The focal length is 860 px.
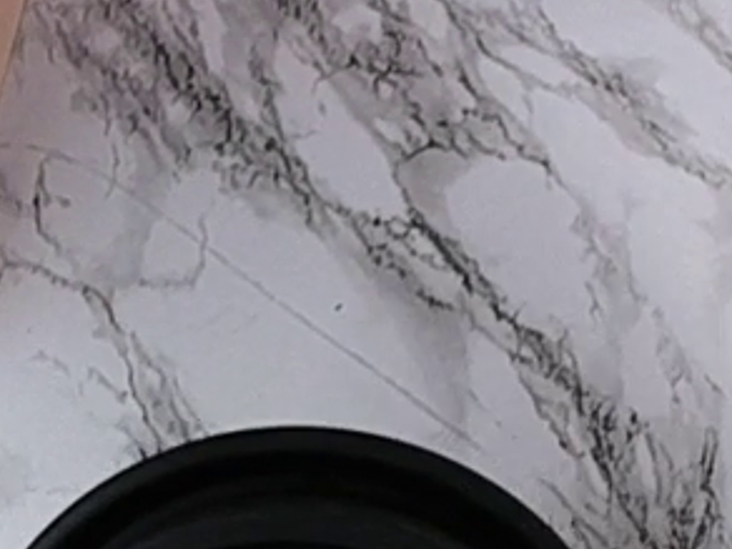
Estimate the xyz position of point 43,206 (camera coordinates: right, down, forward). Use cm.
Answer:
(-10.8, -2.4, 27.8)

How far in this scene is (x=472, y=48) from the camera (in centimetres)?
30.8

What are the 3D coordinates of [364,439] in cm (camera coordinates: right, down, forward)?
(0.0, 2.0, 10.1)

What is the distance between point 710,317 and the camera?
288 millimetres

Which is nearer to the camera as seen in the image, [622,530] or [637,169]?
[622,530]

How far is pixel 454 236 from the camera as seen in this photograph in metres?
0.29

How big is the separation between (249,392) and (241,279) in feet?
0.12

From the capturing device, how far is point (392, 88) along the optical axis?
11.84 inches

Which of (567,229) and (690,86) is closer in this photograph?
(567,229)

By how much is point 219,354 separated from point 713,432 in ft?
0.55

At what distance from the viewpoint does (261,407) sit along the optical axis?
0.871ft

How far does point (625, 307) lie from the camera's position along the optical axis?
0.29 m

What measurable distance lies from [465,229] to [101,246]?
4.74 inches

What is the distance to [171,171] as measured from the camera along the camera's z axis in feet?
0.93

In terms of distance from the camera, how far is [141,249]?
0.28 m

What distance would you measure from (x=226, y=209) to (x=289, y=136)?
34 mm

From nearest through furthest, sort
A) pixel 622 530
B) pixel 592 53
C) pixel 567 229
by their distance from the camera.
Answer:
pixel 622 530 < pixel 567 229 < pixel 592 53

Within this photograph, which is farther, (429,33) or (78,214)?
(429,33)

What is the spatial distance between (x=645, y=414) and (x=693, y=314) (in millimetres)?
40

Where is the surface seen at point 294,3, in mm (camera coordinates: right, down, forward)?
(-25, -100, 307)

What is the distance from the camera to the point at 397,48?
0.30 metres

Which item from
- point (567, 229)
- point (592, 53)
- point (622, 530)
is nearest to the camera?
point (622, 530)
